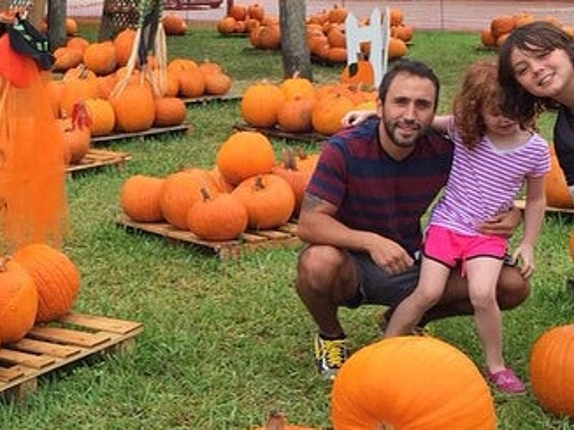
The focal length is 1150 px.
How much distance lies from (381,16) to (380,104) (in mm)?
5515

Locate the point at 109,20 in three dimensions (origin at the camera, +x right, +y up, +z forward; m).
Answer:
(-2.29, 2.52, 14.70)

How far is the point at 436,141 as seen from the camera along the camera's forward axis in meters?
4.05

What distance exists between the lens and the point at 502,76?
343 cm

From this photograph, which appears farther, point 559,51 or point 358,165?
point 358,165

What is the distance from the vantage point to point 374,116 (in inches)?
165

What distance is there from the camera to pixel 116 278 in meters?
5.39

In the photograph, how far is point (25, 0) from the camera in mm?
13326

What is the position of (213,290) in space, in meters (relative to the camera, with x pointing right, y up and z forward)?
(-0.34, -0.34, 5.21)

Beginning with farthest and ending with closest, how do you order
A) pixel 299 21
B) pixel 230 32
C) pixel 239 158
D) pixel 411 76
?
pixel 230 32 → pixel 299 21 → pixel 239 158 → pixel 411 76

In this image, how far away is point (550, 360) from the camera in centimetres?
366

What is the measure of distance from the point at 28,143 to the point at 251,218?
1798 mm

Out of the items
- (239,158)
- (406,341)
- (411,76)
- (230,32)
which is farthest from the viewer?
(230,32)

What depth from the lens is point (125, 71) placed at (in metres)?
9.05

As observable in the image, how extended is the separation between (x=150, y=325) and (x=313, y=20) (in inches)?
543

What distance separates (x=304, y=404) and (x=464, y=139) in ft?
3.44

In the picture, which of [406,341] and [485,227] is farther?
[485,227]

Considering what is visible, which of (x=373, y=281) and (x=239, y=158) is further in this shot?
(x=239, y=158)

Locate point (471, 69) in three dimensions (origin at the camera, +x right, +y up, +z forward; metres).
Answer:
(0.61, 0.49, 3.87)

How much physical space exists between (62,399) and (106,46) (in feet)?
28.0

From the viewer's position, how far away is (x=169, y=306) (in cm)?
494

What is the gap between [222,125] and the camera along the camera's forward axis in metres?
9.79

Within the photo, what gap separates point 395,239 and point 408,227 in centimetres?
7
